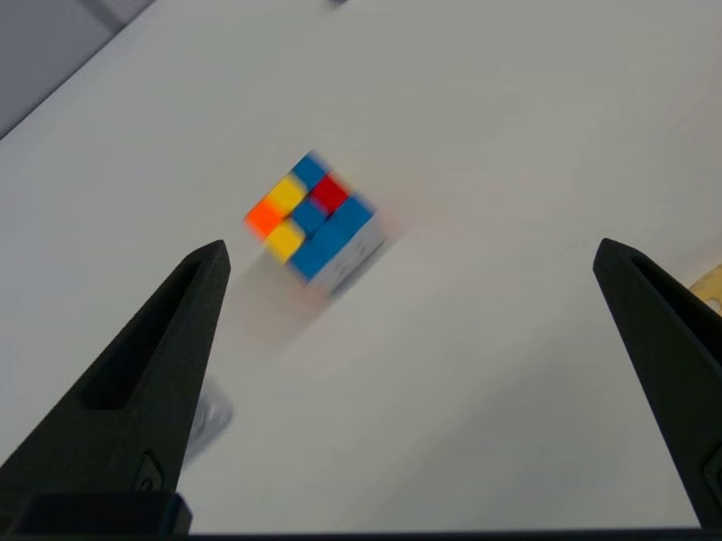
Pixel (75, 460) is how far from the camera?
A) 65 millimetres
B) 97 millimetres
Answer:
A
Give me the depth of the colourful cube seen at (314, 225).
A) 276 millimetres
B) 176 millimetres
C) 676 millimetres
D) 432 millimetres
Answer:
A
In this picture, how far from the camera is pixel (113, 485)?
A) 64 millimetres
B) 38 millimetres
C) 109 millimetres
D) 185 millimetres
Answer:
A
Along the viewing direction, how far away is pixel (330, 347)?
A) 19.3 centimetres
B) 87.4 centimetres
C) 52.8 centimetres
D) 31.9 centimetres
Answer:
D
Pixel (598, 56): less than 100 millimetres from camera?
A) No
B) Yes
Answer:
A
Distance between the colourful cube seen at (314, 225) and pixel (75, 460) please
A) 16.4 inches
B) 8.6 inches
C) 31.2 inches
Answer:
B
